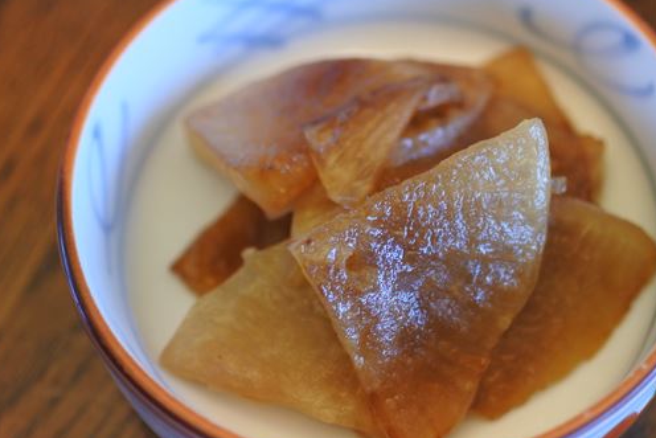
Tell me the distance from the camera to the triangular radish slice at pixel x=433, y=279. Answer in cm. 21.9 centimeters.
